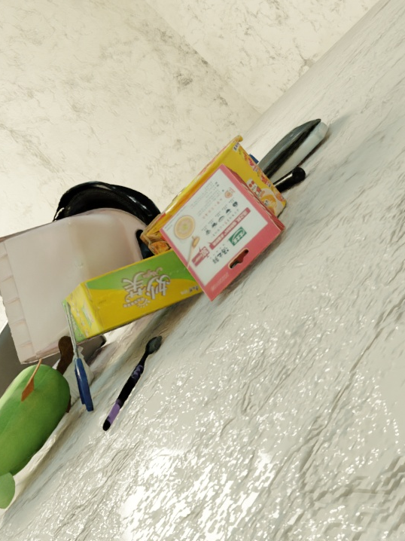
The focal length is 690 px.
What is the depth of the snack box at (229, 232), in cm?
80.3
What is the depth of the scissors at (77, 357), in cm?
96.0
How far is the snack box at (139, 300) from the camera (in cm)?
97.5
